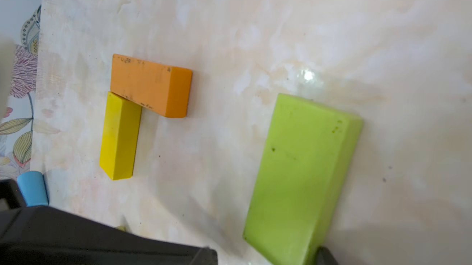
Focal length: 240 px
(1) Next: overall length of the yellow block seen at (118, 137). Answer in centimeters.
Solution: 6.0 cm
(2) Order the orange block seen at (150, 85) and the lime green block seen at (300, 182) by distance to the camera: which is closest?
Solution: the lime green block
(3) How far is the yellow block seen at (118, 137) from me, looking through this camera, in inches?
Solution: 7.1 in
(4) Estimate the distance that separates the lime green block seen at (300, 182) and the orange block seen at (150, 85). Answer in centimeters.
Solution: 11.6 cm
